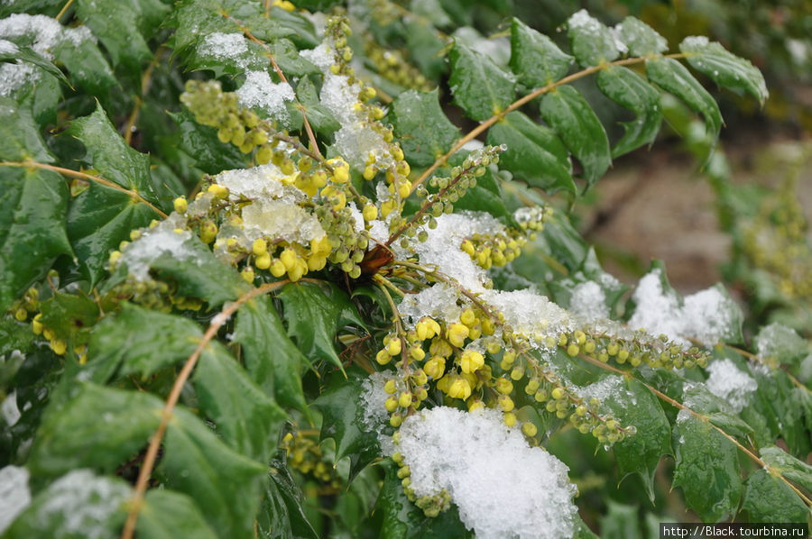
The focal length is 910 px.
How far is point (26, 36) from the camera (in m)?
0.360
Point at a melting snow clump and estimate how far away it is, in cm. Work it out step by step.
Pixel: (682, 317)
Edges: (634, 301), (734, 322)
Size in the image = sqrt((734 - 634)^2 + (322 - 301)^2) = 102 px
Actual size: about 4.9 cm
Depth = focal length * actual size / size in the image = 910 * 4.9 / 102 = 43.7 cm
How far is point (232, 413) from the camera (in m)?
0.276
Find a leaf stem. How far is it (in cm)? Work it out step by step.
Pixel: (526, 101)
Edges: (412, 182), (680, 52)
Size in the image = sqrt((680 - 412)^2 + (182 - 52)^2) = 298 px
Actual size: about 12.8 cm
Depth = focal length * actual size / size in the image = 910 * 12.8 / 298 = 39.1 cm
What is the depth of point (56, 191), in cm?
31.2
